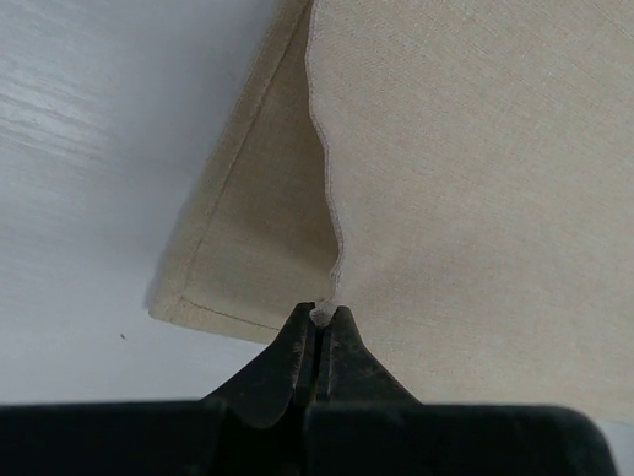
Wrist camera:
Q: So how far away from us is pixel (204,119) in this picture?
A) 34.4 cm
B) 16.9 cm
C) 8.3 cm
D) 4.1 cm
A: B) 16.9 cm
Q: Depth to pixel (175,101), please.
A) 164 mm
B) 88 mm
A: A) 164 mm
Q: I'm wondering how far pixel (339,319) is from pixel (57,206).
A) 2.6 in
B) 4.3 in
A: B) 4.3 in
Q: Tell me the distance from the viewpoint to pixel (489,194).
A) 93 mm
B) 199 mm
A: B) 199 mm
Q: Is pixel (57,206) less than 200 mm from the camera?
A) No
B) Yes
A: B) Yes
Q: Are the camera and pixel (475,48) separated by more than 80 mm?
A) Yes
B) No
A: A) Yes
